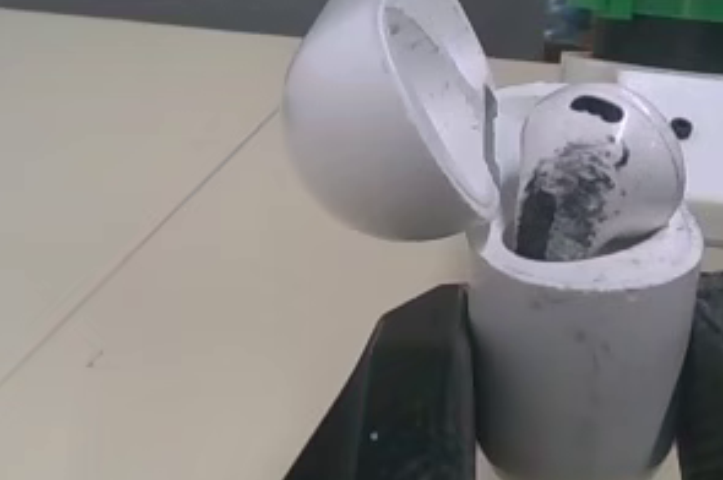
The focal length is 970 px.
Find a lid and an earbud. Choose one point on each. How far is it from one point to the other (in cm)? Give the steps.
Lid: at (388, 101), depth ~ 7.5 cm
Earbud: at (601, 187), depth ~ 7.9 cm
Difference in the image plane ~ 1.8 cm
Depth difference = 7.9 - 7.5 = 0.4 cm
Total distance = sqrt(difference in the image plane**2 + depth difference**2) = sqrt(1.8**2 + 0.4**2) = 1.8 cm
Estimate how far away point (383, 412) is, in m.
0.07
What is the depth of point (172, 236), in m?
0.41
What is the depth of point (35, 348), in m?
0.33
